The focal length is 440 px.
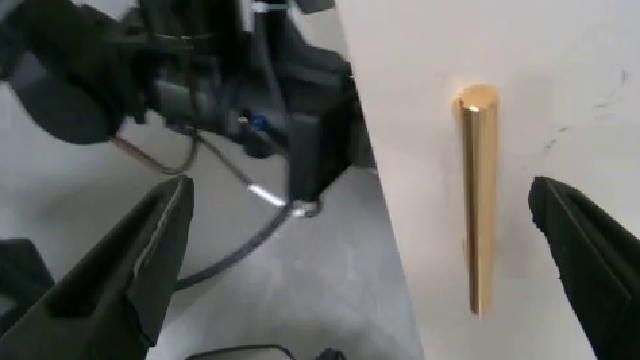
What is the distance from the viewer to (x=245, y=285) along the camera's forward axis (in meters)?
0.963

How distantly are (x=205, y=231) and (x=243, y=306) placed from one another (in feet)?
0.588

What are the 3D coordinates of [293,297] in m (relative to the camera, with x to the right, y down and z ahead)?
(-0.054, 0.243, 0.906)

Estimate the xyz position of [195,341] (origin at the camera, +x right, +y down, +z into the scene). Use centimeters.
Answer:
(-25.7, 33.4, 90.4)

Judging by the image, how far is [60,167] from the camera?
0.670 metres

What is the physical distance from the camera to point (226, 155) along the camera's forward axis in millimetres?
851

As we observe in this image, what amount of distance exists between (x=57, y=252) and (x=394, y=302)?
59.4 cm

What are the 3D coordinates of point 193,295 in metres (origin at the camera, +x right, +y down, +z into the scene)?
(-0.276, 0.255, 0.966)

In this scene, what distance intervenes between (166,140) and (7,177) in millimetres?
230

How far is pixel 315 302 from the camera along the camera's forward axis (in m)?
0.884

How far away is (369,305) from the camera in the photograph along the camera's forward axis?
33.22 inches

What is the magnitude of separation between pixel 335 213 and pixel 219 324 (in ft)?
1.137

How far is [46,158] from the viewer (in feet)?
2.138

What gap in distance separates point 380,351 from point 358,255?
21.0 cm

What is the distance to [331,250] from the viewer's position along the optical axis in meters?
0.955

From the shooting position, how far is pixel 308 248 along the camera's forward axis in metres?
0.974

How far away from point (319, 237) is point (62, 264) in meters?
0.492

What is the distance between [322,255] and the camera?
3.124 feet
